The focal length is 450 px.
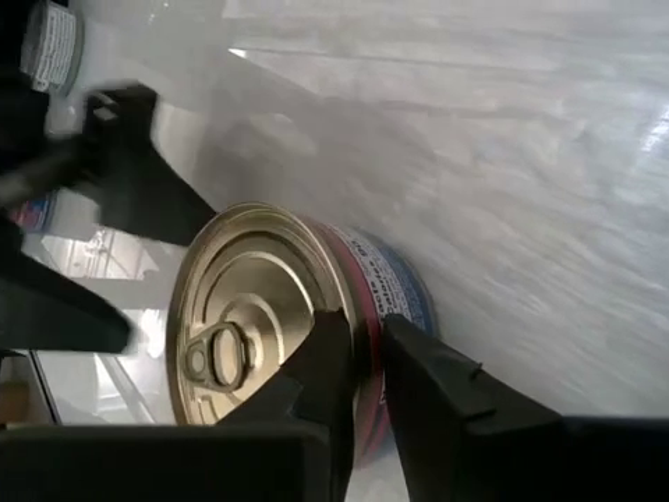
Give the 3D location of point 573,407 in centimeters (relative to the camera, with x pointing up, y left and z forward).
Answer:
(-3.7, -5.7, 10.6)

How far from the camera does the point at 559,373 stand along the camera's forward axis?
109 mm

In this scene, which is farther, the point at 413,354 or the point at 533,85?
the point at 533,85

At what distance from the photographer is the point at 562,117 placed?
0.372 feet

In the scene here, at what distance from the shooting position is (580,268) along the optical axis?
0.107 meters

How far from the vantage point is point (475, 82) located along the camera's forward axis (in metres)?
0.131

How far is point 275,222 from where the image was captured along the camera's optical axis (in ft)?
0.409

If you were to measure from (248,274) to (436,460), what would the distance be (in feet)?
0.259

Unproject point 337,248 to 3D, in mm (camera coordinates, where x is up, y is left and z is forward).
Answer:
(1, -1, 117)

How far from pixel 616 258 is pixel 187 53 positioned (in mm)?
251

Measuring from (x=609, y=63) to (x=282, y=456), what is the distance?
0.117 m

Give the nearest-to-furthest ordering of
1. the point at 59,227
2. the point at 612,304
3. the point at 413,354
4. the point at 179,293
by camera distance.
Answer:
the point at 413,354 < the point at 612,304 < the point at 179,293 < the point at 59,227

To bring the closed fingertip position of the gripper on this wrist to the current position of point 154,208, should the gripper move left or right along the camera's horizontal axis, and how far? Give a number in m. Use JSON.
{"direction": "left", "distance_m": 0.087}

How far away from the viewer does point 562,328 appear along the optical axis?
10.9 centimetres

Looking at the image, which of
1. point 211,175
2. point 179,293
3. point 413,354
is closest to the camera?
point 413,354

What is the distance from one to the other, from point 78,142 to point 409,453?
0.185 m

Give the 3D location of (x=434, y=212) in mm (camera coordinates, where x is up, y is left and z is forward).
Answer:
(12, -30, 137)

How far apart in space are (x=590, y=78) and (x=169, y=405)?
0.241m

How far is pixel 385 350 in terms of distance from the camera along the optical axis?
9.5 cm

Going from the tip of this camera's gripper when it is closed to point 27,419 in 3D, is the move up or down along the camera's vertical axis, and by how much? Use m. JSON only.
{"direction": "down", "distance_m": 0.157}

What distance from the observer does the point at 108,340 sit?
5.07 inches

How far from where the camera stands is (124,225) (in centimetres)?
20.3

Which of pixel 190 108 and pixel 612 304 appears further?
pixel 190 108

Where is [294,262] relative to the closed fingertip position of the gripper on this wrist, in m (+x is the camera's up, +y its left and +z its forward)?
(0.015, 0.018, 0.009)

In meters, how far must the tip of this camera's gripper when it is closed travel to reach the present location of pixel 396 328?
0.017

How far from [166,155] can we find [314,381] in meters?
0.240

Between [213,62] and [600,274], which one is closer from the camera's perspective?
[600,274]
